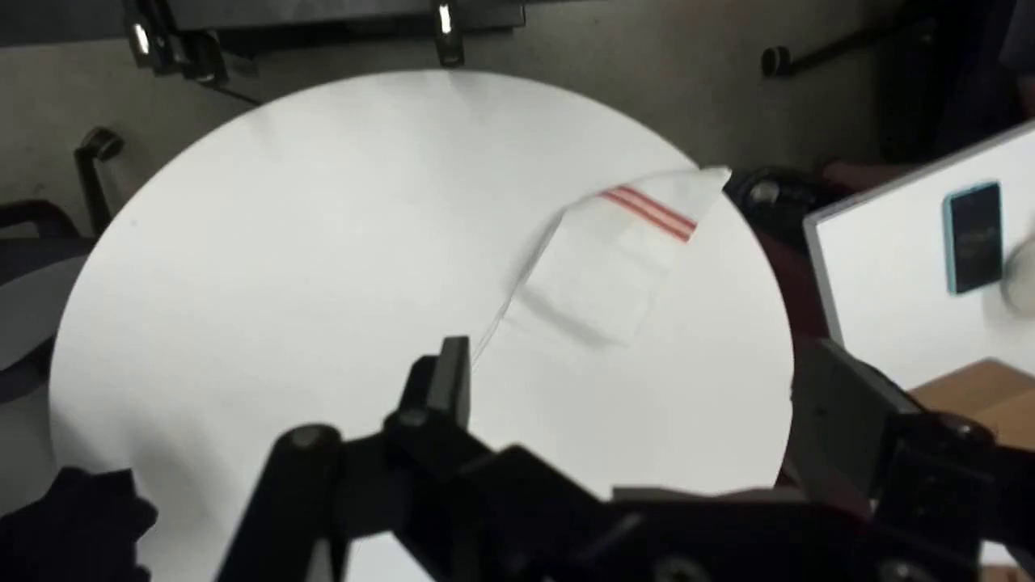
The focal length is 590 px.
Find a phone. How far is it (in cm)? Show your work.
Position in the image: (973, 236)
Edge pixels: (971, 186), (975, 289)
Apparent size = sqrt((975 - 971)^2 + (289 - 186)^2) = 103 px
Physical size: about 13.4 cm
Depth = focal length * physical size / apparent size = 590 * 13.4 / 103 = 76.8 cm
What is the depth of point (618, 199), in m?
0.639
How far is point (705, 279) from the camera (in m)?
0.700
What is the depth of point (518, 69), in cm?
130.5
